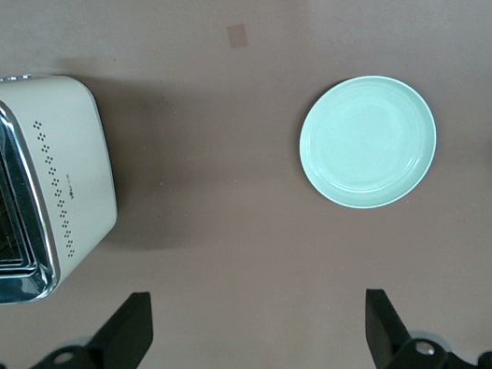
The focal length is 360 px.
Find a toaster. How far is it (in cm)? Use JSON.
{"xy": [49, 208], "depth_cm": 39.6}
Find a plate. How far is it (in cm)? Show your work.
Position in the image: (369, 134)
Edges: (300, 141), (435, 141)
Apparent size = 435 - 300 = 135 px
True size ≈ 20.1 cm
Depth = focal length * true size / apparent size = 360 * 20.1 / 135 = 53.6 cm
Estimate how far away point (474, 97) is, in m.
0.529
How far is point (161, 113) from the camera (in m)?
0.533
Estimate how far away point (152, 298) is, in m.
0.632
